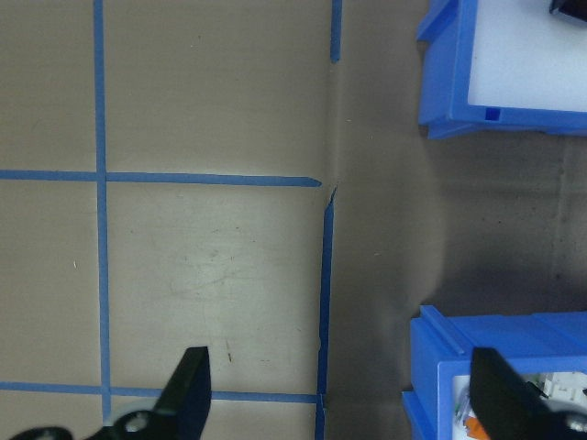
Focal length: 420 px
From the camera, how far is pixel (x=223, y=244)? 17.5 inches
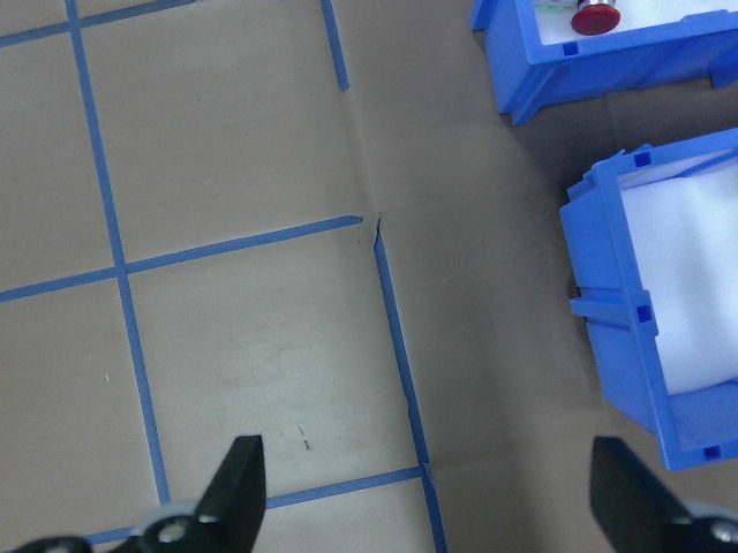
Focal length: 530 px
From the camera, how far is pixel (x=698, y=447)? 13.4 inches
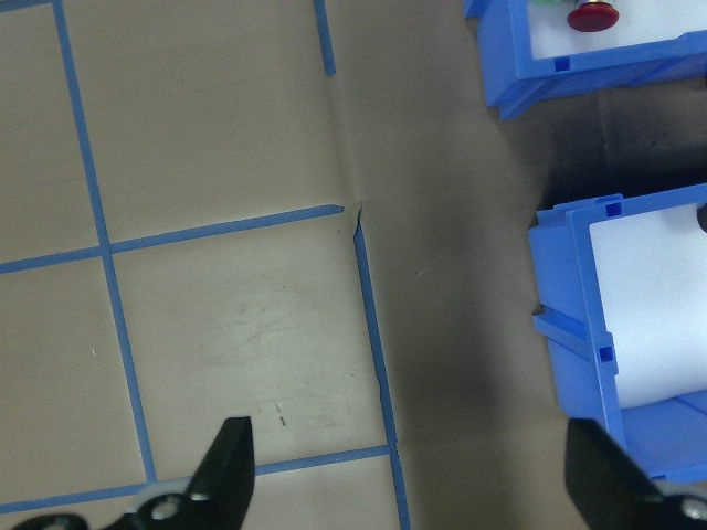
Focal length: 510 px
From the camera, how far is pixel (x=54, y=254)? 19.1 inches
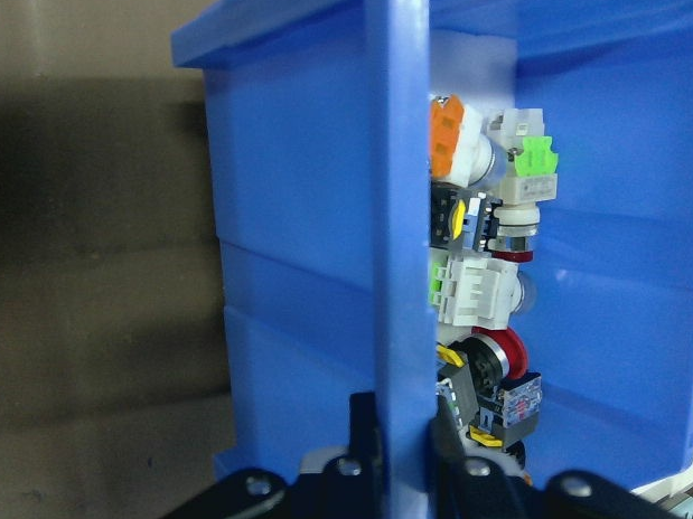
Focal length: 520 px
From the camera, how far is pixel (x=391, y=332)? 4.8 inches
